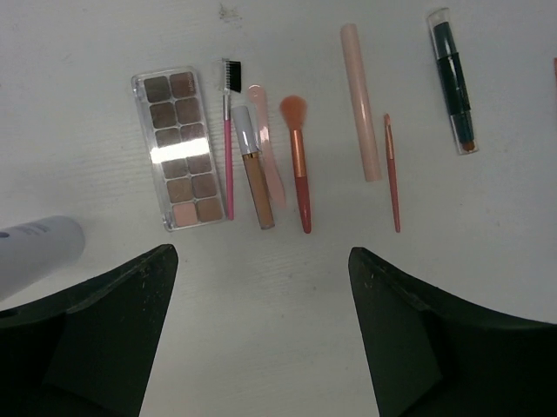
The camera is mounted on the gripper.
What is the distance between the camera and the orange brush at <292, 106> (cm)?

28.5 centimeters

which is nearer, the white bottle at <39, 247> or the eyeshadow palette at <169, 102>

the white bottle

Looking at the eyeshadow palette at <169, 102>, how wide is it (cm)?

5.1 centimeters

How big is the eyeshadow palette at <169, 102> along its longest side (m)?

0.130 meters

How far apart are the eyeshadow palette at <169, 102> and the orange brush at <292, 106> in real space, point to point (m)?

0.102 meters

